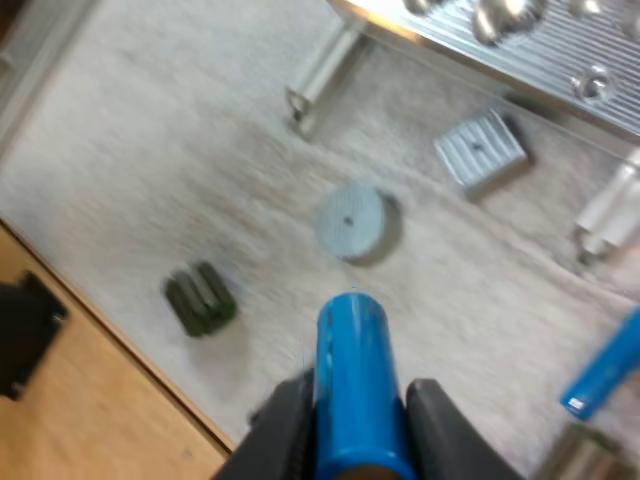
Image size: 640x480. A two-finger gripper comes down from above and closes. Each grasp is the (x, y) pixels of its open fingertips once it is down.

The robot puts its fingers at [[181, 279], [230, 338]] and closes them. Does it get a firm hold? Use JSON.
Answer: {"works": true}

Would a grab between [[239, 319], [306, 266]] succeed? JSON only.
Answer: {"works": false, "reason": "finger_hits_object"}

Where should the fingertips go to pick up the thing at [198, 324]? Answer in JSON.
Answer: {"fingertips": [[186, 338], [238, 274]]}

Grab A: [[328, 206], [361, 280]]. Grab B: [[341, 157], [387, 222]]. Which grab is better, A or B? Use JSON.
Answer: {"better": "A", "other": "finger_hits_object"}

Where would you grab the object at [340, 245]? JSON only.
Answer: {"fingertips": [[334, 274], [394, 182]]}

